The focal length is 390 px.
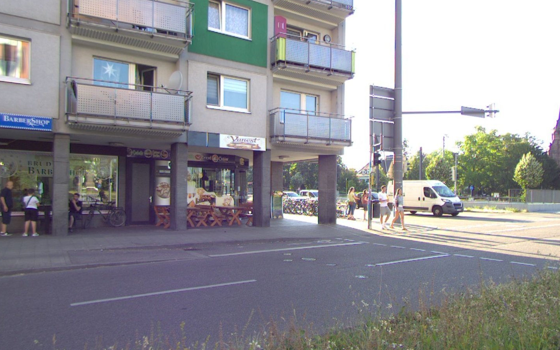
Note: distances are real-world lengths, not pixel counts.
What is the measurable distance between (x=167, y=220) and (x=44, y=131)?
5.10 m

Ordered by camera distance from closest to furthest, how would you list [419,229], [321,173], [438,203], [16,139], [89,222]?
[16,139] → [89,222] → [419,229] → [321,173] → [438,203]

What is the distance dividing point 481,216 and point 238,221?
14492 millimetres

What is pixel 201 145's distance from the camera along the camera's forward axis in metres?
15.8

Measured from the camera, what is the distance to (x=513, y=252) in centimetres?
943

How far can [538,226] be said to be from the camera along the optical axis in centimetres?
1653

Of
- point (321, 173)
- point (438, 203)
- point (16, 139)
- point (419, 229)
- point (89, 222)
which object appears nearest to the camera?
point (16, 139)

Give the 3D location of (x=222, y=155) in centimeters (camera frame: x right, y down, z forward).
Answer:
(-273, -86, 1815)

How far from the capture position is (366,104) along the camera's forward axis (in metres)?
20.2

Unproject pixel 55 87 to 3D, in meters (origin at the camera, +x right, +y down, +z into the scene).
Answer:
(-6.88, -2.56, 11.82)

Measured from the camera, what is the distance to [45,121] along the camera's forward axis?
452 inches

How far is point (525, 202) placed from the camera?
3161 centimetres

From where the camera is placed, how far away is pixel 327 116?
53.7ft

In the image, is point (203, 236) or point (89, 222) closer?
point (203, 236)

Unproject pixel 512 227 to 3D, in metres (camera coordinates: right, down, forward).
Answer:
(9.85, 2.14, 16.47)

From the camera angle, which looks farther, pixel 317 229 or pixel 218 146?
pixel 218 146

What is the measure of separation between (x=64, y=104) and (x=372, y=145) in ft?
38.5

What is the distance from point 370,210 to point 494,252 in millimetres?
7000

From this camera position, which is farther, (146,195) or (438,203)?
(438,203)

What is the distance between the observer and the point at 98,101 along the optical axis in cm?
1171

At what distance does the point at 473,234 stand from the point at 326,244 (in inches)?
247

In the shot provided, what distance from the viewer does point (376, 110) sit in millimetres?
20432

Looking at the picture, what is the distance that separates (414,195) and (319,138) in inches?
558
